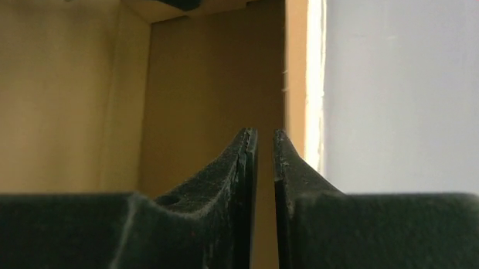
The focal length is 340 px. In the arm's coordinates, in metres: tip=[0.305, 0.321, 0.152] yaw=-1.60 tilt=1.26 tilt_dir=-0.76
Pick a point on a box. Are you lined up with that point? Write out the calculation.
Box: at (107, 88)
Going straight down, the gripper lands at: (75, 116)
Offset right in the picture ≈ 0.024 m
Offset up in the picture ≈ 0.016 m
Picture right, in the arm's axes = (cos(yaw), sin(yaw)) = (cos(-1.60), sin(-1.60)) = (-0.029, -1.000)
Picture up, in the arm's axes = (-sin(yaw), cos(yaw)) = (1.000, -0.029)
Move = offset right × picture right + offset up × picture up = 0.024 × (-0.029, -1.000) + 0.016 × (1.000, -0.029) = (0.015, -0.024) m
Goal = tip + move = (0.305, 0.321) + (0.015, -0.024) = (0.320, 0.297) m
Length of the move = √(0.015² + (-0.024)²) = 0.028 m
Lined up (within 0.02 m)? 0.028 ≥ 0.02, so no
